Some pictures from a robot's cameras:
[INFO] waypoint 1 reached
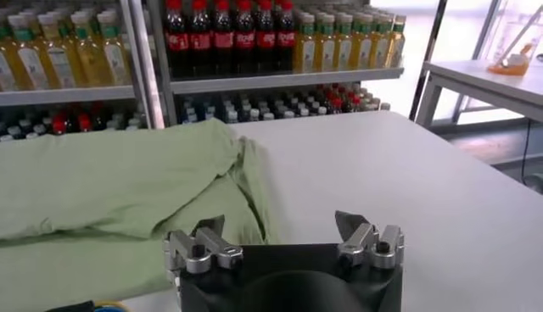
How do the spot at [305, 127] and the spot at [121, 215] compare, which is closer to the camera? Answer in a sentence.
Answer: When the spot at [305, 127] and the spot at [121, 215] are compared by distance to the camera, the closer is the spot at [121, 215].
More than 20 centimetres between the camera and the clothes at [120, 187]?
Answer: yes
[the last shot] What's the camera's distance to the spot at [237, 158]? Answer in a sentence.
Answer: The spot at [237, 158] lies at roughly 37.5 centimetres from the camera.
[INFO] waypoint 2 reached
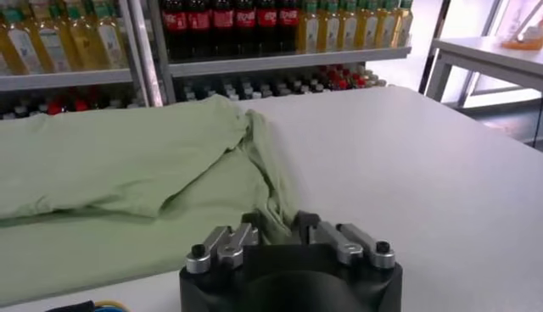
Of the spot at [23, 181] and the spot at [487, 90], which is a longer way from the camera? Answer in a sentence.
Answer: Given the spot at [23, 181] and the spot at [487, 90], the farther one from the lens is the spot at [487, 90].
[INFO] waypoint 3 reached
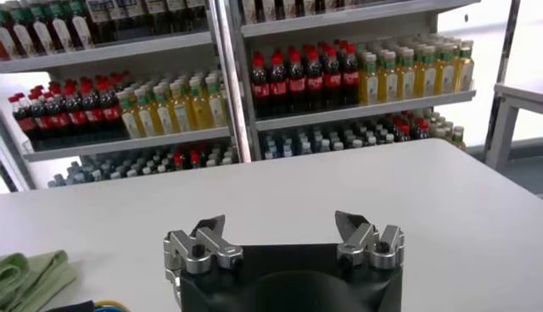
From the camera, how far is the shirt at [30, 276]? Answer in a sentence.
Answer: The shirt at [30, 276] appears at a camera distance of 37.6 centimetres.
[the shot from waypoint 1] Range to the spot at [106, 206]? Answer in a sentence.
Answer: The distance between the lens and the spot at [106, 206] is 28.9 centimetres.
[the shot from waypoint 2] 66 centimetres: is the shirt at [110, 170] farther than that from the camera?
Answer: no
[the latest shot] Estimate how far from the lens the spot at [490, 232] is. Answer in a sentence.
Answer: The spot at [490, 232] has a depth from the camera of 35.5 centimetres.
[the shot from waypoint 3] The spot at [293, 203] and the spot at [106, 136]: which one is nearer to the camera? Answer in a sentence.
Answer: Between the spot at [293, 203] and the spot at [106, 136], the one closer to the camera is the spot at [293, 203].
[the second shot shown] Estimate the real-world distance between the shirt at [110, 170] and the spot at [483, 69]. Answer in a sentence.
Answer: A straight line from the shirt at [110, 170] to the spot at [483, 69] would be 95.1 centimetres long.
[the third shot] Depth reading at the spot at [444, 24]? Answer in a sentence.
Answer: The spot at [444, 24] sits 133.7 centimetres from the camera.
